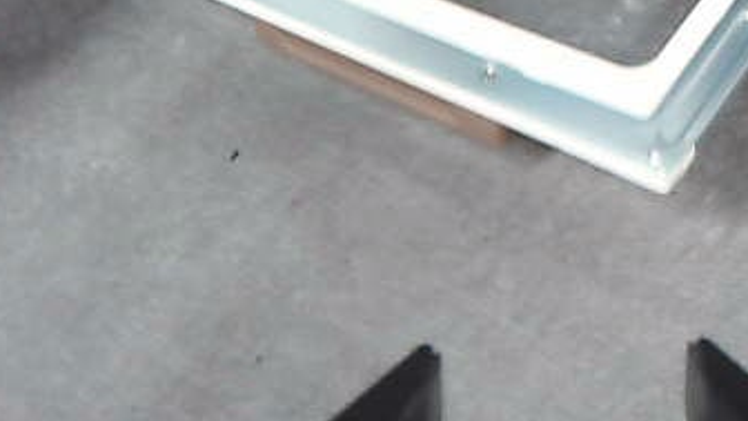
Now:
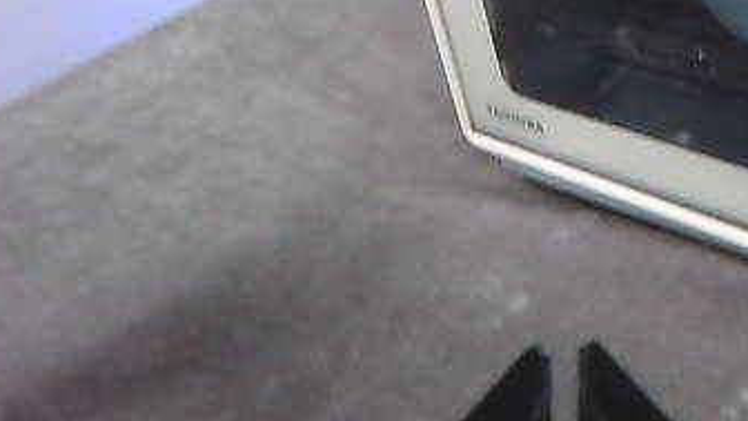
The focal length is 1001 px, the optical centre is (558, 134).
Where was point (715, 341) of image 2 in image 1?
out of view
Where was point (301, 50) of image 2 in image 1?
out of view
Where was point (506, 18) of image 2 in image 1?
out of view
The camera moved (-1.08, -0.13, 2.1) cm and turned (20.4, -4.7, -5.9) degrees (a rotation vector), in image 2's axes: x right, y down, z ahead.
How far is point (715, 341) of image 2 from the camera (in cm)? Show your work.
Match in image 1: out of view, so can't triangulate
Estimated depth ~ 44.7 cm
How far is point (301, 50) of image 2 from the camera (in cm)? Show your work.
Match in image 1: out of view, so can't triangulate
Estimated depth ~ 74.9 cm
